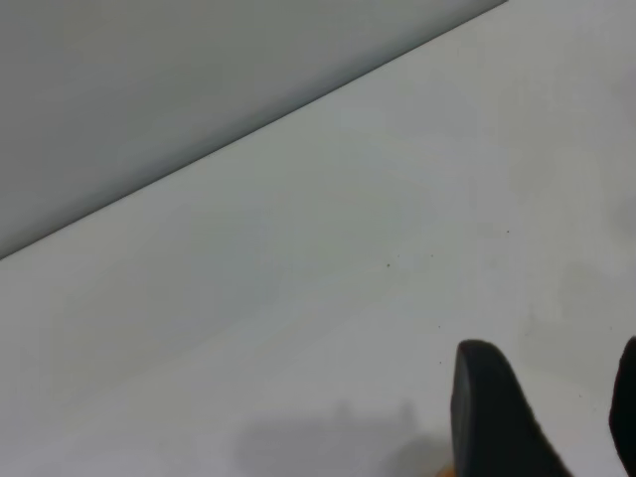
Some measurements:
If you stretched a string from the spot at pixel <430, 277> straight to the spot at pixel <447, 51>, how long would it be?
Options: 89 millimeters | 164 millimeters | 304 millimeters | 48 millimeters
164 millimeters
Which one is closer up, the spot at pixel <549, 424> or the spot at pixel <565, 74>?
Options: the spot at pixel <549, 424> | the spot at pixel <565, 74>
the spot at pixel <549, 424>
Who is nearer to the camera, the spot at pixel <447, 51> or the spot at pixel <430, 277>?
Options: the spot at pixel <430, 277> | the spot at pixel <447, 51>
the spot at pixel <430, 277>
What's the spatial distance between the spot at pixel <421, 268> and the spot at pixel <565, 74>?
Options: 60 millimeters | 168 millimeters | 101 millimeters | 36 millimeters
168 millimeters
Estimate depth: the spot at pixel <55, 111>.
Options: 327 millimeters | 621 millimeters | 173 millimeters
327 millimeters
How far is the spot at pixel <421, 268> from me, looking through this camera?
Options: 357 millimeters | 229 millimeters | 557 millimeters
357 millimeters
